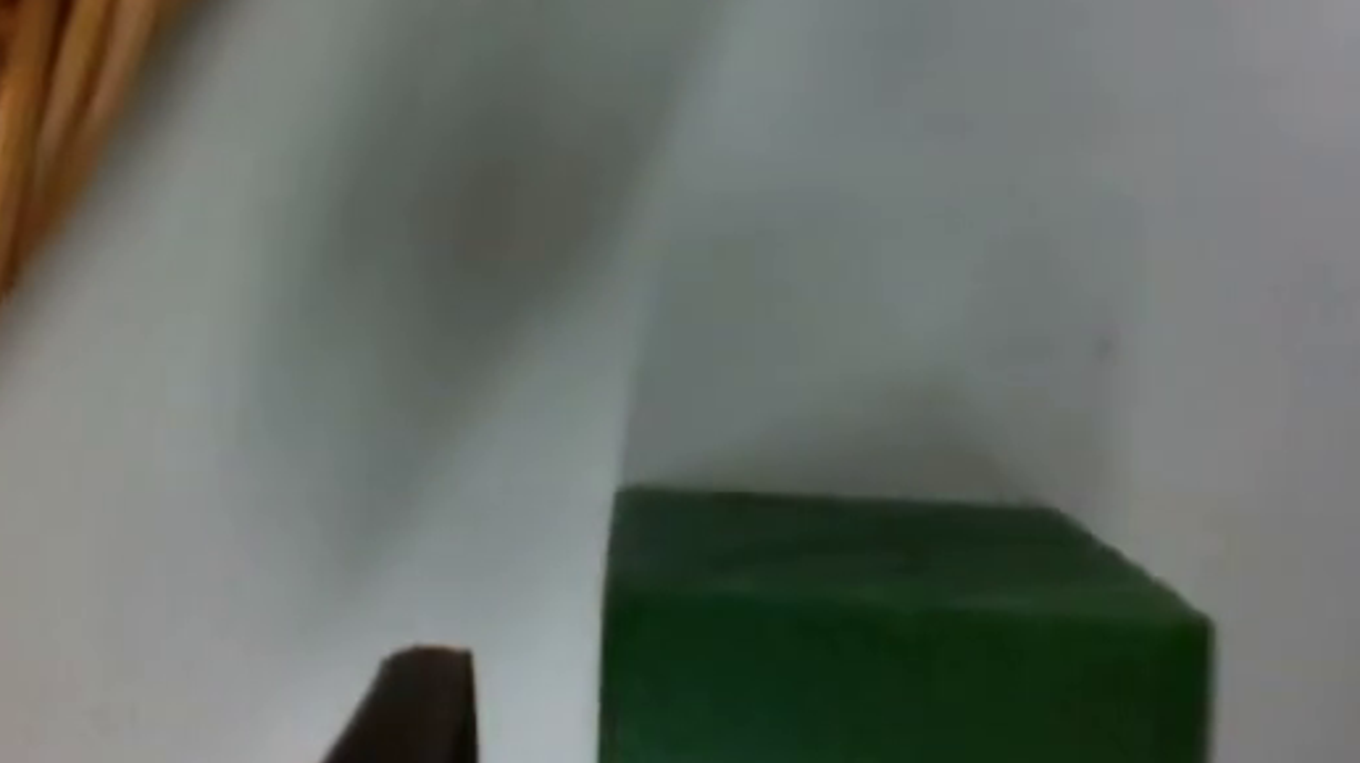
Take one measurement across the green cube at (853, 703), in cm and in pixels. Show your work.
Actual size: about 4.8 cm
Endpoints: (600, 699), (1211, 709)
Size in pixels = sqrt((1211 - 600)^2 + (709 - 699)^2) = 611 px
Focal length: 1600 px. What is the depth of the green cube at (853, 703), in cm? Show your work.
Distance = focal length * actual size / size in pixels = 1600 * 4.8 / 611 = 12.6 cm
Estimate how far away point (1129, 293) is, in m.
0.174
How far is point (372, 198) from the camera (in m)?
0.179
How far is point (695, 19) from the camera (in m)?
0.176
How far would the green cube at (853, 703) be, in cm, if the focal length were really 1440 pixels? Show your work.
Distance = focal length * actual size / size in pixels = 1440 * 4.8 / 611 = 11.3 cm
